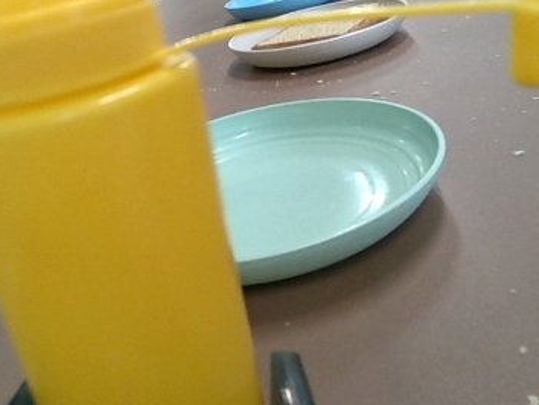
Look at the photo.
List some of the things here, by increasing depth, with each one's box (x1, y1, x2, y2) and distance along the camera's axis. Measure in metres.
light green plate: [210, 99, 446, 286], 0.343 m
bread slice: [253, 17, 384, 50], 0.618 m

